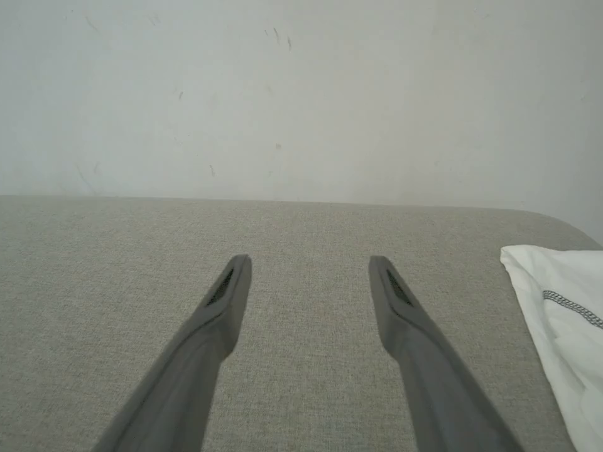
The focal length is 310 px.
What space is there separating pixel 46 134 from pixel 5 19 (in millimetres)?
185

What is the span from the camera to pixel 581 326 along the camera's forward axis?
0.204 metres

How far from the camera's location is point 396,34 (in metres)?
0.424

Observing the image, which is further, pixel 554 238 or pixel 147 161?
pixel 147 161

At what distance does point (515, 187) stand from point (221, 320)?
59.1 cm

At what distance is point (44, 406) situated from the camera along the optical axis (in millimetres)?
181

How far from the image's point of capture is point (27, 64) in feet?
1.628

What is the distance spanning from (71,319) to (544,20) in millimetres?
631

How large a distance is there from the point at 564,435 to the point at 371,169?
428 mm

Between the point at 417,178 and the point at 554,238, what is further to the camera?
the point at 417,178

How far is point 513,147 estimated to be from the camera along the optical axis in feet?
1.590

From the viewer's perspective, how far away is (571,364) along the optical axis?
0.637 ft

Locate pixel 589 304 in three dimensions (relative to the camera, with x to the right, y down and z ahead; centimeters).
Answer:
(21.7, 5.9, 22.1)

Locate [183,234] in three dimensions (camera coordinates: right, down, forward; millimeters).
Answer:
(-124, 9, 330)

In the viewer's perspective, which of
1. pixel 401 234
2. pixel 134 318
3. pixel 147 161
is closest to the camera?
pixel 134 318

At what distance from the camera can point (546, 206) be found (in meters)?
0.529

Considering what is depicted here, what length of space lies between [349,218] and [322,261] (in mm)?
90

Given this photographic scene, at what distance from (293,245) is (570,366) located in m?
0.233

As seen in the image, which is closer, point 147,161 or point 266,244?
point 266,244

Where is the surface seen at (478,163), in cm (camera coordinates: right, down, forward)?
(29.6, -10.5, 50.5)

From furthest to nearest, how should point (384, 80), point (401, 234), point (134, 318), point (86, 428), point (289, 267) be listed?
1. point (384, 80)
2. point (401, 234)
3. point (289, 267)
4. point (134, 318)
5. point (86, 428)

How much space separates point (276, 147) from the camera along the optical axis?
53.0 cm

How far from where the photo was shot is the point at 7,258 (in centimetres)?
29.7
